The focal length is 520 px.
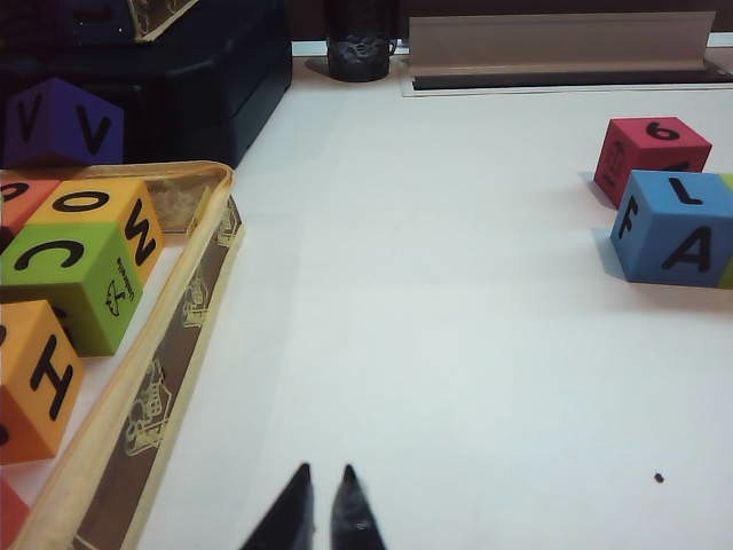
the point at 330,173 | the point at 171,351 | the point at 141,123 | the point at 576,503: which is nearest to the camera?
the point at 576,503

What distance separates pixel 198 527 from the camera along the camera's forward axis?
0.678 ft

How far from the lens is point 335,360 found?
274 mm

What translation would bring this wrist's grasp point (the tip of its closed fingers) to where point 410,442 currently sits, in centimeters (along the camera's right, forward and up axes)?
(2.5, 13.9, -3.7)

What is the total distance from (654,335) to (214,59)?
355 millimetres

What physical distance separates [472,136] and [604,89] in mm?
197

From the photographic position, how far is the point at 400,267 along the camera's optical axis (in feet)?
1.100

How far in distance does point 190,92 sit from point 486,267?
25.0 centimetres

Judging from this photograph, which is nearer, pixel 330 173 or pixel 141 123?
pixel 141 123

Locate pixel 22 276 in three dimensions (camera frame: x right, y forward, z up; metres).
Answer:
(-0.169, 0.249, 0.000)

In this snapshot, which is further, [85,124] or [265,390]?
[85,124]

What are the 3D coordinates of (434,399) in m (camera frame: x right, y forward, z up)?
(0.028, 0.253, -0.060)

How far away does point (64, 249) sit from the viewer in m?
0.267

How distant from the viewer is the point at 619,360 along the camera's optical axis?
0.888 feet

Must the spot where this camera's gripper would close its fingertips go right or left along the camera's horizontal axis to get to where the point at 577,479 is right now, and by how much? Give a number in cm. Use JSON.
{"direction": "right", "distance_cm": 9.4}

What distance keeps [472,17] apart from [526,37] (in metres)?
0.071

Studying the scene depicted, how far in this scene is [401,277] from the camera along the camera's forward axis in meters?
0.328

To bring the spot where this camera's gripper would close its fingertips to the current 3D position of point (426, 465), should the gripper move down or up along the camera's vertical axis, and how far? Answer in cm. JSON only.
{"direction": "down", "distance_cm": 4.4}

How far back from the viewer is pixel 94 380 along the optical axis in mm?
265

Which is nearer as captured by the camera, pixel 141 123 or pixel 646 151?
pixel 646 151

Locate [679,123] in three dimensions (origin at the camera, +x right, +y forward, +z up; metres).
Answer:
(0.222, 0.382, 0.112)

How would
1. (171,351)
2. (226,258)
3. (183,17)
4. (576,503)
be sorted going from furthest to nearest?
(183,17), (226,258), (171,351), (576,503)

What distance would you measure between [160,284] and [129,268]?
1.08 inches

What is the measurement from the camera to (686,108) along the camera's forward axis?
53.4 centimetres

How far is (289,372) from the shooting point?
0.878 feet

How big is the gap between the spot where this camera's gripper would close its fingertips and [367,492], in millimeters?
132

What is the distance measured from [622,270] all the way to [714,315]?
55 millimetres
